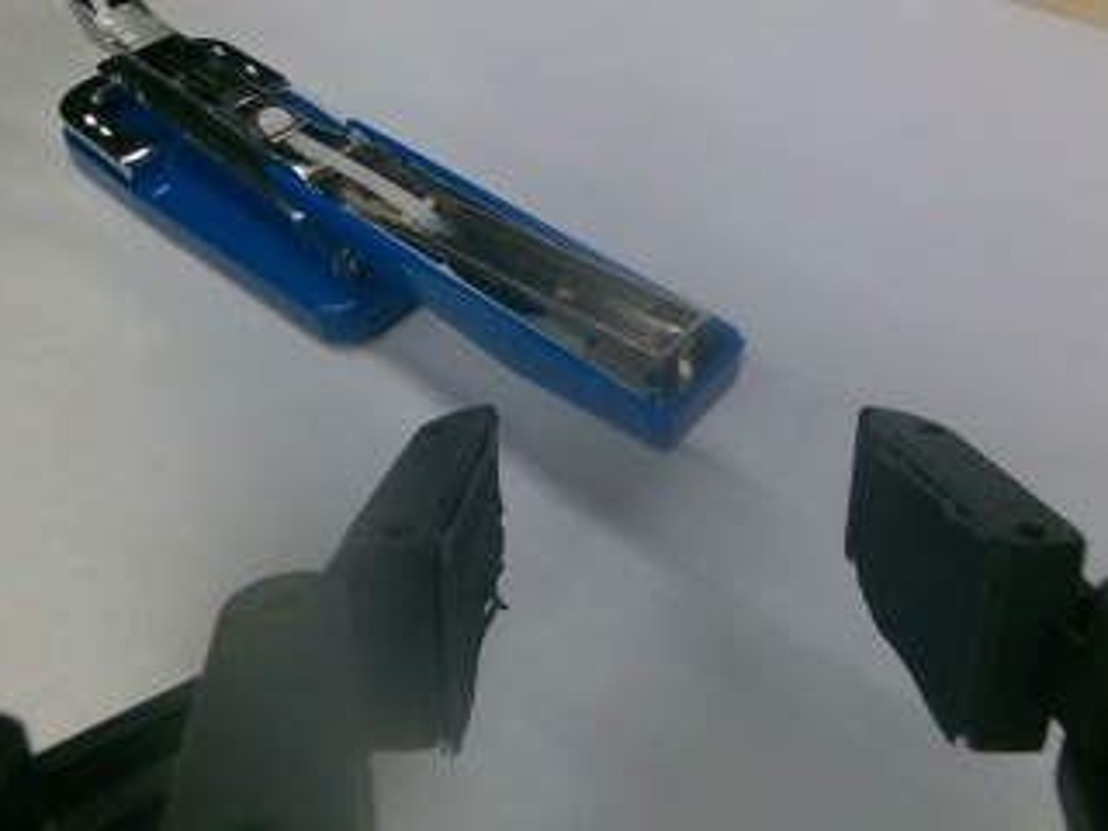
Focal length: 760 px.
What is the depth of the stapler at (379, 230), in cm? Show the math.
Physical span ≈ 4.7 cm
Opposite edges: (320, 337), (421, 156)
Apparent span = √((421 - 320)² + (337 - 156)²) = 207 px
Distance = focal length × physical span / apparent span = 760 × 4.7 / 207 = 17.3 cm
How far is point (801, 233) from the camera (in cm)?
20.0
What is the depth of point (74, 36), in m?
0.264
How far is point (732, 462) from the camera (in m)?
0.158
